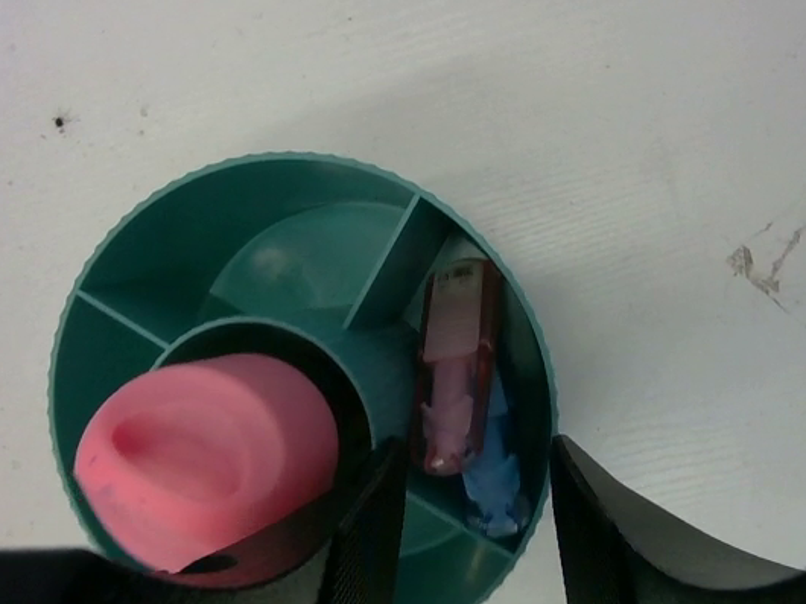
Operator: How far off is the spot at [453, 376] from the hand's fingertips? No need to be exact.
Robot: 27 millimetres
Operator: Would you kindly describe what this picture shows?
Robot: The picture shows a teal, divided round container on a scuffed white surface, holding a rounded pink object and small reddish and blue items, with dark gripper fingers at the bottom edge.
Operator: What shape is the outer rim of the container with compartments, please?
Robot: Its outer rim is circular.
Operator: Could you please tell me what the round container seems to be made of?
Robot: It seems to be made of plastic.
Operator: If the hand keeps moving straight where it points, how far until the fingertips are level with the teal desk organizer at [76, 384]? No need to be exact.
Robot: 26 millimetres
